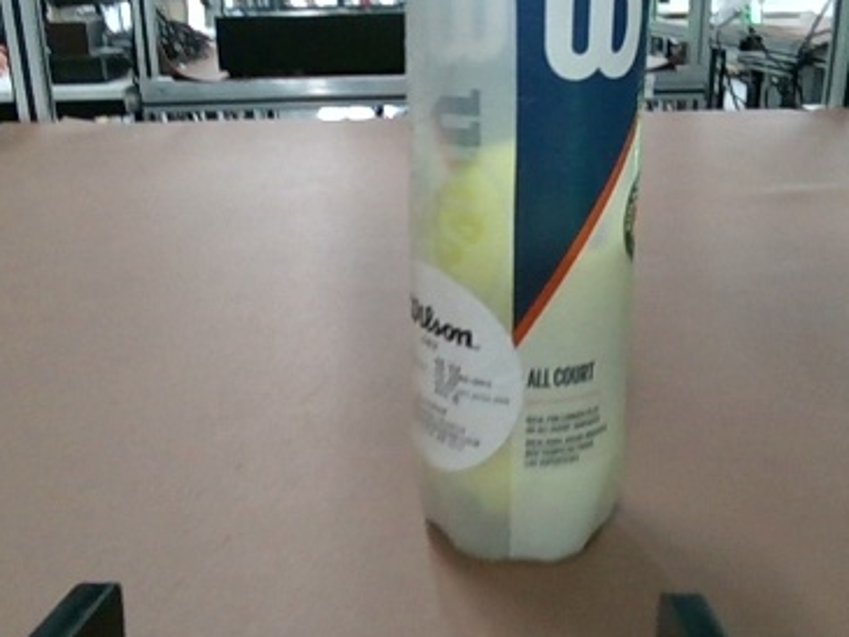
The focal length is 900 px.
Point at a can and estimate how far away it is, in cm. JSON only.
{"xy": [529, 1], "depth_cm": 24.2}
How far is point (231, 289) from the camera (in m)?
0.60
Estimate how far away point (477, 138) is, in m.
0.26
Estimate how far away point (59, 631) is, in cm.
13.0
